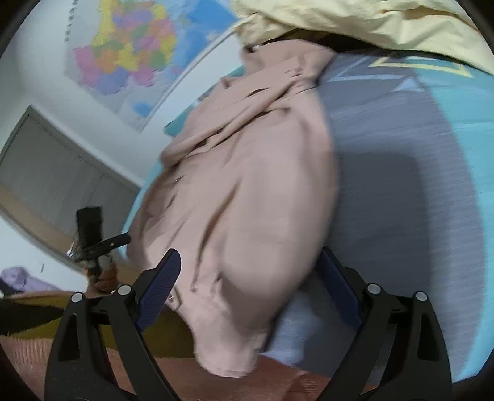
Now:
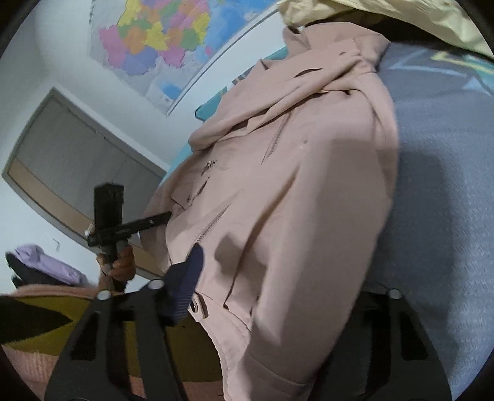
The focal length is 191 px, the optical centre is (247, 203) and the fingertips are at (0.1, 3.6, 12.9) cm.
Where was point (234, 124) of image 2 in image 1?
[197, 142]
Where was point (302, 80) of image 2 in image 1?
[253, 100]
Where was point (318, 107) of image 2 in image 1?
[262, 125]
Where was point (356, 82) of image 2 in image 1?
[293, 101]
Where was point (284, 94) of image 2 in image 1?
[237, 114]
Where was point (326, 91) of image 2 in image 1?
[270, 110]
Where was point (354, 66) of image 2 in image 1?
[292, 86]
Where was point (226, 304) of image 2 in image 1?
[193, 288]
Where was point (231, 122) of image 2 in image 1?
[195, 141]
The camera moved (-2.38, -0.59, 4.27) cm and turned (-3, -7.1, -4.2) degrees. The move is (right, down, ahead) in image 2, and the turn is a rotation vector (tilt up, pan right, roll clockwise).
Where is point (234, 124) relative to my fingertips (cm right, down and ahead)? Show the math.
In image 1: (197, 142)
Lens distortion: small
With the camera's turn undone = (197, 142) rotated by (3, 7.1, 4.2) degrees = (226, 130)
Disparity in x = 226 − 234 = -8 px, too small to triangulate
Estimated depth ≈ 31.5 cm
Right of the camera ≈ -2.4 cm
Down from the camera ≈ -13.9 cm
Offset = (right, down, depth) − fingertips = (-2.4, -13.9, 31.5) − (0.1, 3.6, 12.9) = (-2.5, -17.5, 18.6) cm
Between the fingers? no
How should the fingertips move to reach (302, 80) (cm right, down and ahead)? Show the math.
In image 1: (253, 100)
Lens distortion: too large to triangulate
Estimated depth ≈ 19.5 cm
Right of the camera ≈ 6.9 cm
Down from the camera ≈ -15.4 cm
Offset = (right, down, depth) − fingertips = (6.9, -15.4, 19.5) − (0.1, 3.6, 12.9) = (6.8, -19.0, 6.6) cm
Between the fingers? no
